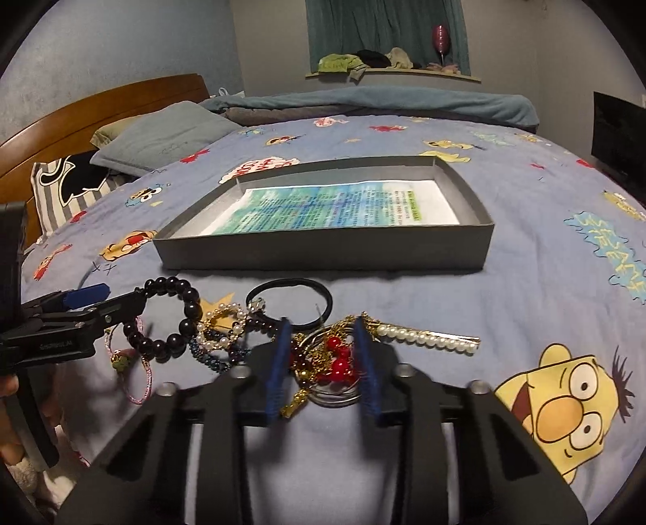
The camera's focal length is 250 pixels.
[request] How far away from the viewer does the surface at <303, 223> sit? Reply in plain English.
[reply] The surface at <303, 223> has a depth from the camera of 9.9 inches.
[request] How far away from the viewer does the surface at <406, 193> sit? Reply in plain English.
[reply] The surface at <406, 193> has a depth from the camera of 10.7 inches.
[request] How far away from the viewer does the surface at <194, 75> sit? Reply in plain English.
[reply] The surface at <194, 75> has a depth from the camera of 50.2 inches.
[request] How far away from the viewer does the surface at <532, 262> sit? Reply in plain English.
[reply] The surface at <532, 262> has a depth from the camera of 5.7 inches.
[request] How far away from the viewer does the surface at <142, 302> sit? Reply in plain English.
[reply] The surface at <142, 302> has a depth from the camera of 6.1 inches.
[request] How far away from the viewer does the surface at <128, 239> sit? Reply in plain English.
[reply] The surface at <128, 239> has a depth from the camera of 12.1 inches.
